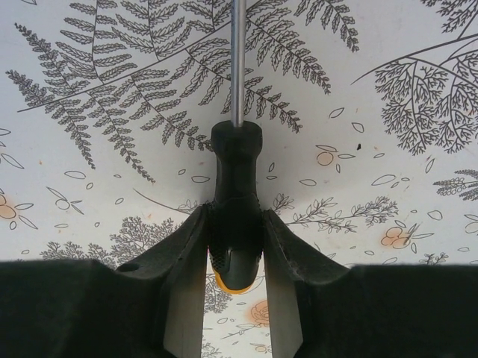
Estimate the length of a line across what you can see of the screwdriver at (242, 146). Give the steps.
True size: about 2.1 cm
Edge pixels: (211, 146), (261, 146)
Size in the image = 261 - 211 = 50 px
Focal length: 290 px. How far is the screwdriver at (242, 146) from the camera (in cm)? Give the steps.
Depth = focal length * true size / size in the image = 290 * 2.1 / 50 = 12.2 cm
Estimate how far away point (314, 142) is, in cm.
13.0
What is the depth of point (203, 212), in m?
0.134
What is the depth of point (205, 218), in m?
0.128
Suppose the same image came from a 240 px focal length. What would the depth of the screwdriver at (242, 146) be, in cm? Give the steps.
Depth = focal length * true size / size in the image = 240 * 2.1 / 50 = 10.1 cm
